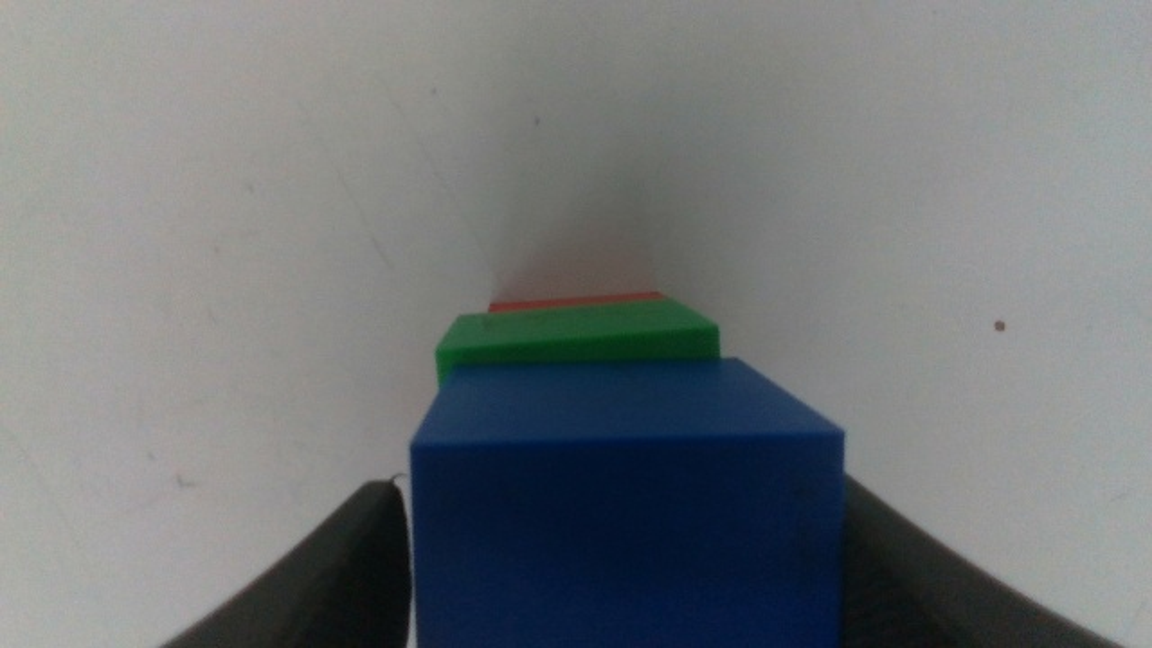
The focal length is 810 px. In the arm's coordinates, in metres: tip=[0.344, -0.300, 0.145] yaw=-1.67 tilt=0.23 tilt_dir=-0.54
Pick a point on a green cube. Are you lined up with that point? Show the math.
Green cube: at (654, 330)
Spot straight below the gripper: (602, 536)
Error right in the picture ≈ 0.018 m
Error up in the picture ≈ 0.021 m
Picture right, in the arm's axes = (cos(yaw), sin(yaw)) = (cos(-1.67), sin(-1.67)) = (-0.099, -0.995)
Picture up, in the arm's axes = (-sin(yaw), cos(yaw)) = (0.995, -0.099)
Move = error right × picture right + error up × picture up = 0.018 × (-0.099, -0.995) + 0.021 × (0.995, -0.099) = (0.019, -0.020) m
Target = tip + move = (0.344, -0.300) + (0.019, -0.020) = (0.363, -0.320) m
Distance to move = √(0.019² + (-0.020)²) = 0.028 m
Lined up (within 0.02 m)? 0.028 ≥ 0.02, so no
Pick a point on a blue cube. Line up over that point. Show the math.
Blue cube: at (630, 483)
Spot straight below the gripper: (602, 536)
Error right in the picture ≈ 0.002 m
Error up in the picture ≈ 0.014 m
Picture right, in the arm's axes = (cos(yaw), sin(yaw)) = (cos(-1.67), sin(-1.67)) = (-0.099, -0.995)
Picture up, in the arm's axes = (-sin(yaw), cos(yaw)) = (0.995, -0.099)
Move = error right × picture right + error up × picture up = 0.002 × (-0.099, -0.995) + 0.014 × (0.995, -0.099) = (0.014, -0.003) m
Target = tip + move = (0.344, -0.300) + (0.014, -0.003) = (0.358, -0.303) m
Distance to move = √(0.014² + (-0.003)²) = 0.014 m
Lined up already (within 0.02 m)? 0.014 < 0.02, so yes
